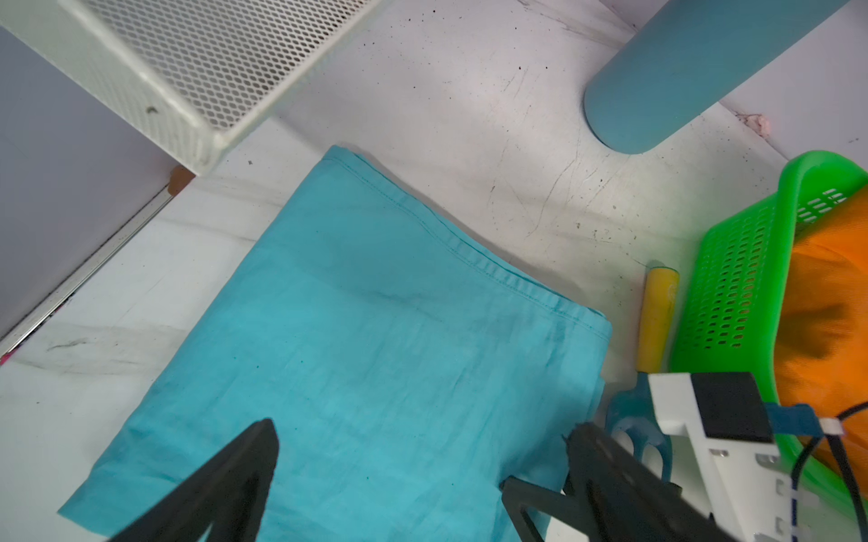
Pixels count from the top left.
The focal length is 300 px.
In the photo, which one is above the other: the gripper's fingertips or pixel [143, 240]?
pixel [143, 240]

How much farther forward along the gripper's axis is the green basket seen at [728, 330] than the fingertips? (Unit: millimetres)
139 millimetres

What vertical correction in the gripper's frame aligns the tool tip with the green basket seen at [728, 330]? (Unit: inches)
2.7 inches down

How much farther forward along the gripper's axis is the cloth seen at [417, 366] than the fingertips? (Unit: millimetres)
104 millimetres

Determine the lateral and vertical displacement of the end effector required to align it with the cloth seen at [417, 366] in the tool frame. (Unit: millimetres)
9 millimetres left; 72 millimetres down

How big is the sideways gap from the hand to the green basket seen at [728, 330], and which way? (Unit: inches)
9.7 inches right

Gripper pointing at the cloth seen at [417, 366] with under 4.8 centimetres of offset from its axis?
no

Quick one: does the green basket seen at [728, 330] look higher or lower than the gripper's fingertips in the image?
higher

